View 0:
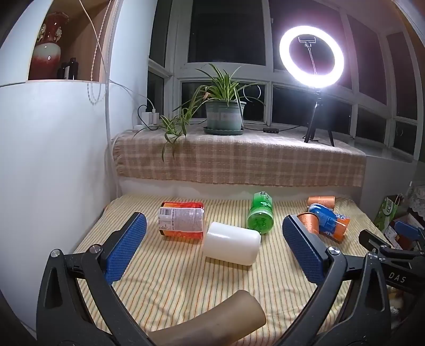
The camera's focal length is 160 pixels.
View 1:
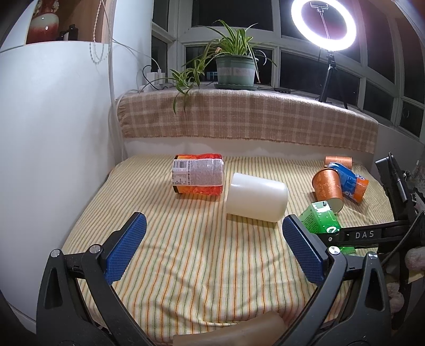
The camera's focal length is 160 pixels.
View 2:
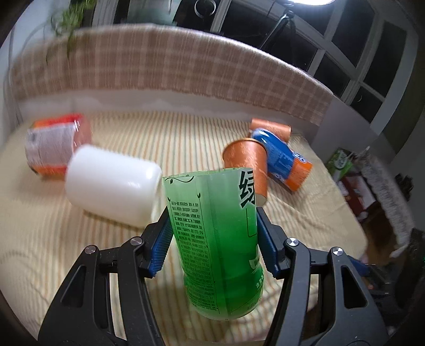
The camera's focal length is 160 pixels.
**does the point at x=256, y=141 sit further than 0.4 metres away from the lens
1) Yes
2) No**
2) No

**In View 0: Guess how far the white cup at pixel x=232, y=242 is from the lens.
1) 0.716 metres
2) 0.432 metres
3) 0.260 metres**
3) 0.260 metres

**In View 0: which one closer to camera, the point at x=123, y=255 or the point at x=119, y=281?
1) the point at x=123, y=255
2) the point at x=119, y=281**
1) the point at x=123, y=255

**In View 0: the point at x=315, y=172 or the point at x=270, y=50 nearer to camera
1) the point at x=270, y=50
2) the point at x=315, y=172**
2) the point at x=315, y=172

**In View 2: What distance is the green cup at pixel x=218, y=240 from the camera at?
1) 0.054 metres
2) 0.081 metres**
2) 0.081 metres

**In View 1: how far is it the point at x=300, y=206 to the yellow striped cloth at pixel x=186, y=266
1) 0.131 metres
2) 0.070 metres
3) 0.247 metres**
3) 0.247 metres

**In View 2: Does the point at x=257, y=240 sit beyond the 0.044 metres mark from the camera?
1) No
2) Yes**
2) Yes

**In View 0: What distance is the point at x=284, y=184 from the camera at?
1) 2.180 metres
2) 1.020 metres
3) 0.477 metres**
3) 0.477 metres

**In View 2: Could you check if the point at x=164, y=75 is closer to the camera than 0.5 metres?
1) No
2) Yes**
2) Yes

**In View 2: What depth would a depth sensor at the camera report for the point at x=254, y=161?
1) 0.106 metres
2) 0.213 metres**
2) 0.213 metres

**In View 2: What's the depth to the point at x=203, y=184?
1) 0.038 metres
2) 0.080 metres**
2) 0.080 metres

